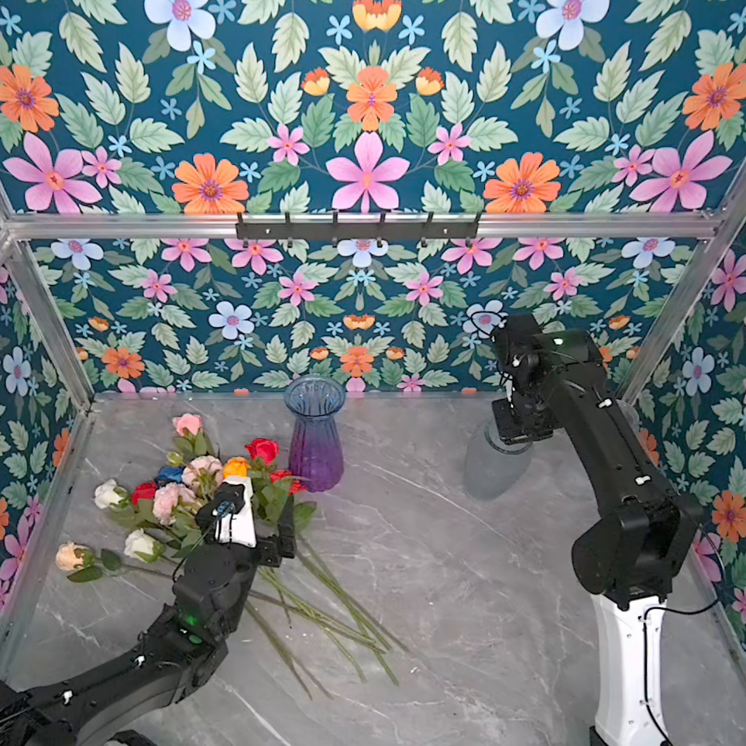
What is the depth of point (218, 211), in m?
0.94
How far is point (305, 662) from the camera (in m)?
0.87
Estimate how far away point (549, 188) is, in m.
0.91
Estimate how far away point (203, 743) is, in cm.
80.4
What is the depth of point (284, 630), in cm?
90.3
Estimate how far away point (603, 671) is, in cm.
66.3
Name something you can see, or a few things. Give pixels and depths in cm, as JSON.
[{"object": "aluminium back crossbar", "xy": [364, 228], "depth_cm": 93.2}]
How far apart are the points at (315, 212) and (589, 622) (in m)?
0.81
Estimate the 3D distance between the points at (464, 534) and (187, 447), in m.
0.55
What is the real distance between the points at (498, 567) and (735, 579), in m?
0.39
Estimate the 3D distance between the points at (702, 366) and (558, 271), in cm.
31.1
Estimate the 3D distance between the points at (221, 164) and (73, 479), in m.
0.64
